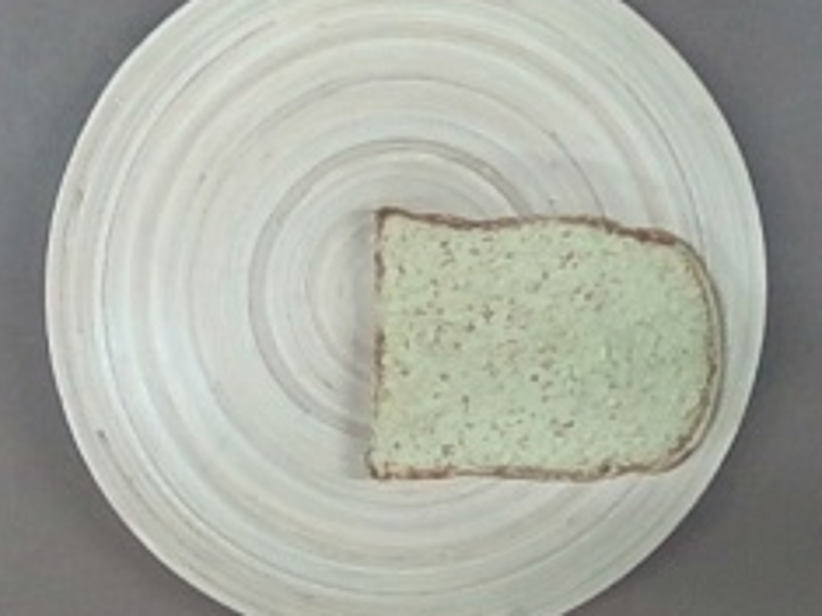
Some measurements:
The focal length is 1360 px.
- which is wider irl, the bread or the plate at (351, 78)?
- The plate.
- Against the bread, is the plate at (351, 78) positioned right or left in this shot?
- Left.
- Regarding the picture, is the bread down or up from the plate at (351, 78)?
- Down.
